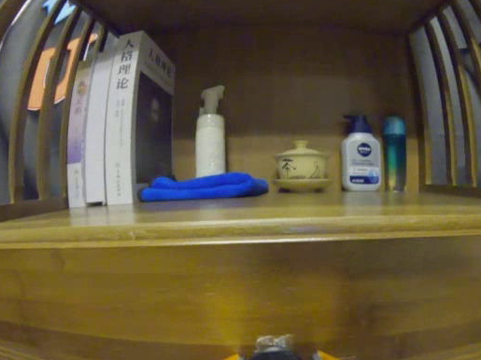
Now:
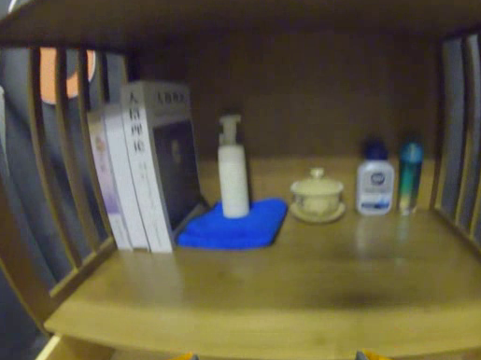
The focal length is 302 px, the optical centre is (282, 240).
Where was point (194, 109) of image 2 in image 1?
[177, 87]
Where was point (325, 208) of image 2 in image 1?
[312, 171]
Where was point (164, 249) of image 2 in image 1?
[123, 200]
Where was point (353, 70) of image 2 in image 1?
[332, 57]
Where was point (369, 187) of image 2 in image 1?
[356, 159]
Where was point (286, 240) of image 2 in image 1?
[269, 197]
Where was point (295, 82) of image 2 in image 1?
[278, 65]
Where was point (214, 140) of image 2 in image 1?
[193, 117]
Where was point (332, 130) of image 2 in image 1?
[314, 108]
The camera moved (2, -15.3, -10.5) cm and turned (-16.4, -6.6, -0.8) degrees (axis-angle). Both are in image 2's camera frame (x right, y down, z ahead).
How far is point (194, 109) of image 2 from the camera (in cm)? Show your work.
Same point in image 1: (177, 87)
Lens distortion: too large to triangulate
Depth by eye ≈ 44.0 cm
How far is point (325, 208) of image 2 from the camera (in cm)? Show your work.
Same point in image 1: (312, 171)
Lens distortion: too large to triangulate
Depth by eye ≈ 44.1 cm
